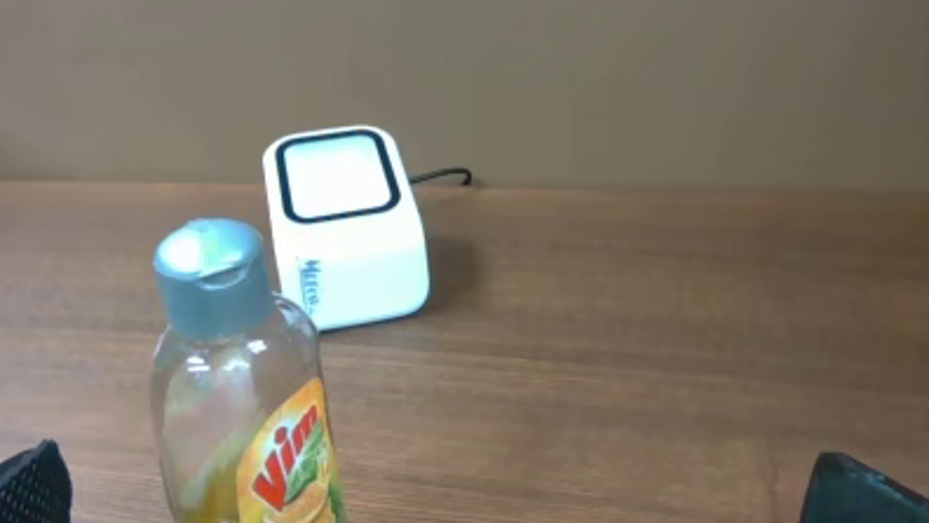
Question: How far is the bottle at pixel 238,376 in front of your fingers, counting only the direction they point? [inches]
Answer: 4.5 in

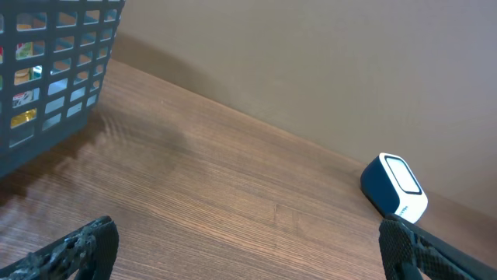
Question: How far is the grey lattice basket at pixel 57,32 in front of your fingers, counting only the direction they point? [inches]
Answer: 6.4 in

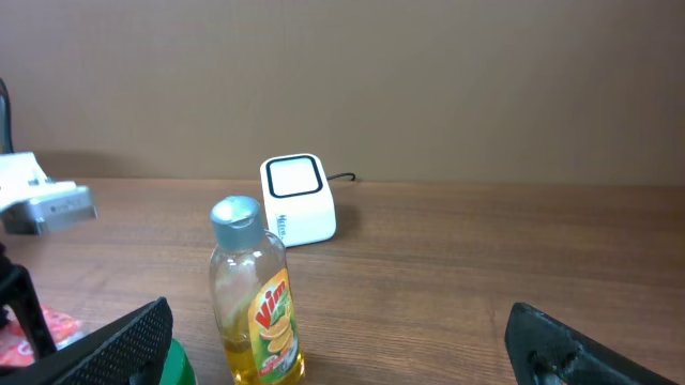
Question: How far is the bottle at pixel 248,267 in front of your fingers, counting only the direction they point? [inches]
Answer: 4.5 in

